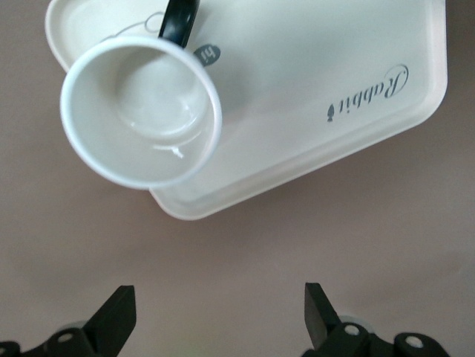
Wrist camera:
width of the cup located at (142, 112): 96 millimeters.
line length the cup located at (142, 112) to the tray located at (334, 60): 180 millimeters.
